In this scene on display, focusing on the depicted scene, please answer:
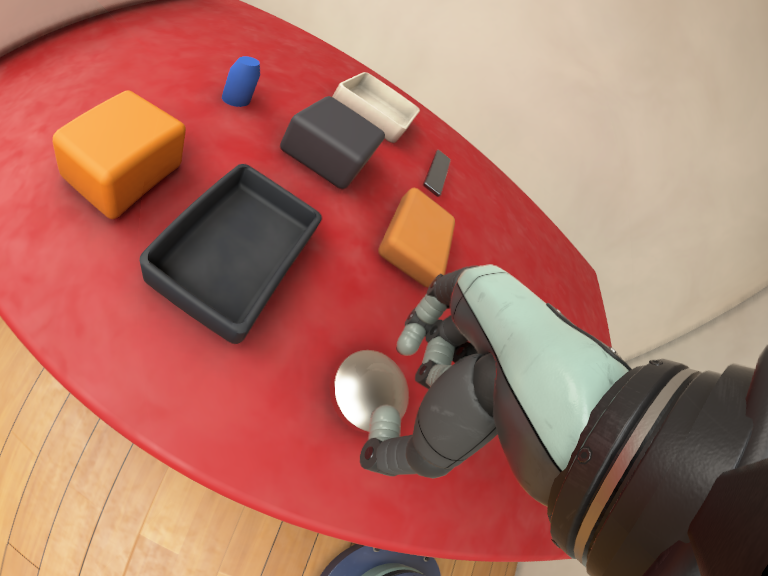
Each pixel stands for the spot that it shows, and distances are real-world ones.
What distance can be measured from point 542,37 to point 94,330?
913mm

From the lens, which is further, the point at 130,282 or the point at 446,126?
the point at 446,126

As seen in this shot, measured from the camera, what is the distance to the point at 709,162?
51.3 cm

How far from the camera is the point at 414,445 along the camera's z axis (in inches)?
4.41

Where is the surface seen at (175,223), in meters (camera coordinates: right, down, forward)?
(-0.144, -0.045, 0.183)

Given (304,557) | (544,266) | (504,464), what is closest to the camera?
(504,464)

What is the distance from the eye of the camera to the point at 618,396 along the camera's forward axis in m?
0.053

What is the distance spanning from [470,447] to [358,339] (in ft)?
0.554

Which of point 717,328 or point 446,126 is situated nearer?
point 446,126

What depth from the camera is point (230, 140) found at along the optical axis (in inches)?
10.91

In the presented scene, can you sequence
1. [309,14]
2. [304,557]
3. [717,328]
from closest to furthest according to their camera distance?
[309,14]
[304,557]
[717,328]

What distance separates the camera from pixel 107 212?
0.166m

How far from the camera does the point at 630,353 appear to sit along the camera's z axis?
1.170 metres

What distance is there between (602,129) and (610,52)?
21.4 cm

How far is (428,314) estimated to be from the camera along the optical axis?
0.187 m

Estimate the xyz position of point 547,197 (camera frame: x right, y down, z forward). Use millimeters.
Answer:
(484, -268, 824)

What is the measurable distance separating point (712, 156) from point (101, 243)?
1255 millimetres

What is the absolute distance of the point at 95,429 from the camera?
21.29 inches

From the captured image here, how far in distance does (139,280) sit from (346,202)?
217 millimetres

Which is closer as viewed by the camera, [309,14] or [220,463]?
[220,463]

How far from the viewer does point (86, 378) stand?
0.129 metres

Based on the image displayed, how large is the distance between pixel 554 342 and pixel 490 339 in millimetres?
24

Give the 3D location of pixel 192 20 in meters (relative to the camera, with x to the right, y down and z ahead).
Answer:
(-0.343, -0.479, 0.345)
